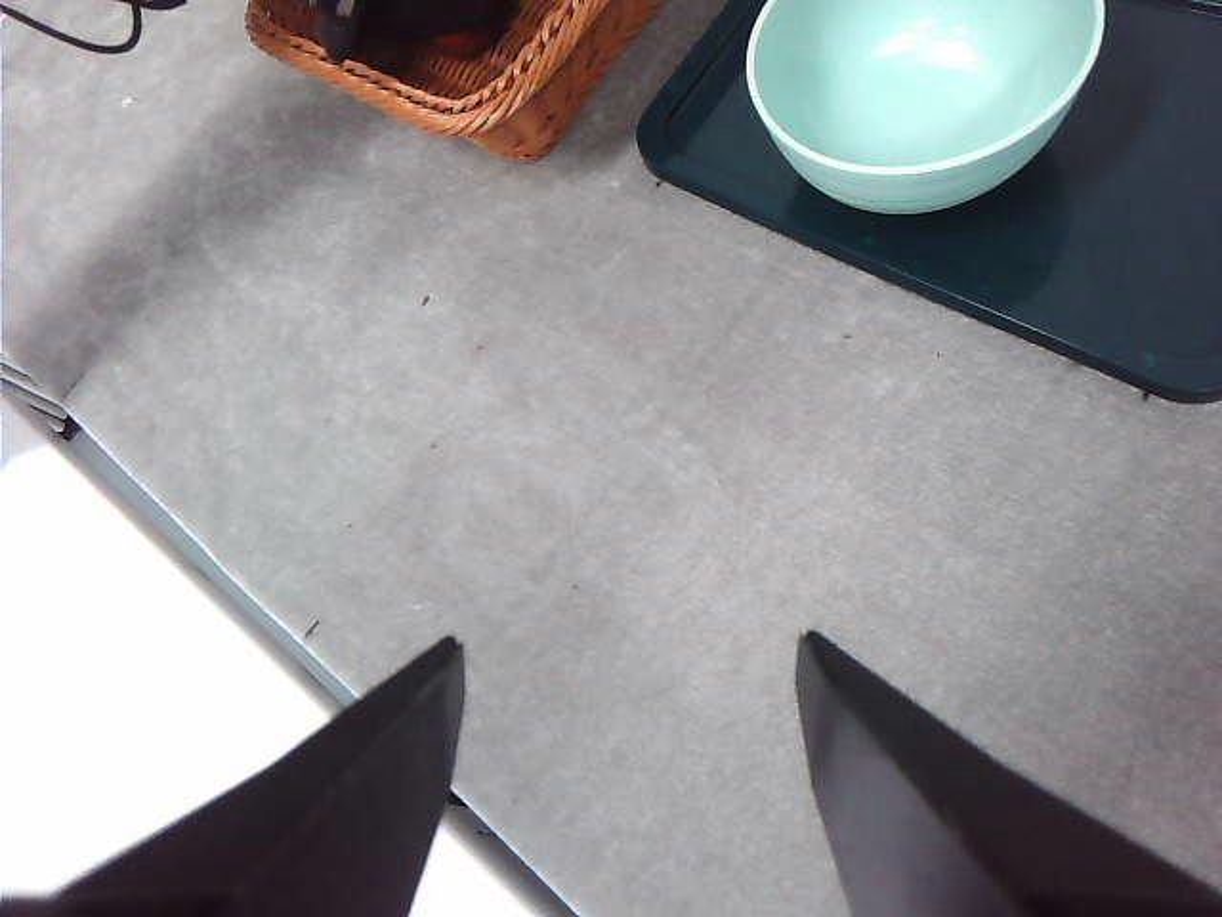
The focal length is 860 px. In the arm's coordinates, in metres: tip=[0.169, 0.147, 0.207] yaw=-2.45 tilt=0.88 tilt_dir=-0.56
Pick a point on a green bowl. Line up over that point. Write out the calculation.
Green bowl: pixel (905, 106)
Going straight down, the gripper lands at: (823, 783)
Error right in the image ≈ 0.059 m
Error up in the image ≈ 0.260 m
Image right, in the arm's axes = (cos(yaw), sin(yaw)) = (cos(-2.45), sin(-2.45)) = (-0.770, -0.638)
Image up, in the arm's axes = (-sin(yaw), cos(yaw)) = (0.638, -0.770)
Move = error right · image right + error up · image up = 0.059 · (-0.770, -0.638) + 0.260 · (0.638, -0.770) = (0.120, -0.238) m
Target = tip + move = (0.169, 0.147) + (0.120, -0.238) = (0.289, -0.091) m
Distance to move = √(0.120² + (-0.238)²) = 0.267 m
Already lined up (within 0.02 m)? 0.267 ≥ 0.02, so no
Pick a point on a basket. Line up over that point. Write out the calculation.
Basket: pixel (510, 100)
Going straight down, the gripper lands at: (823, 783)
Error right in the image ≈ -0.093 m
Error up in the image ≈ 0.256 m
Image right, in the arm's axes = (cos(yaw), sin(yaw)) = (cos(-2.45), sin(-2.45)) = (-0.770, -0.638)
Image up, in the arm's axes = (-sin(yaw), cos(yaw)) = (0.638, -0.770)
Move = error right · image right + error up · image up = -0.093 · (-0.770, -0.638) + 0.256 · (0.638, -0.770) = (0.235, -0.138) m
Target = tip + move = (0.169, 0.147) + (0.235, -0.138) = (0.404, 0.009) m
Distance to move = √(0.235² + (-0.138)²) = 0.273 m
Already lined up (within 0.02 m)? 0.273 ≥ 0.02, so no
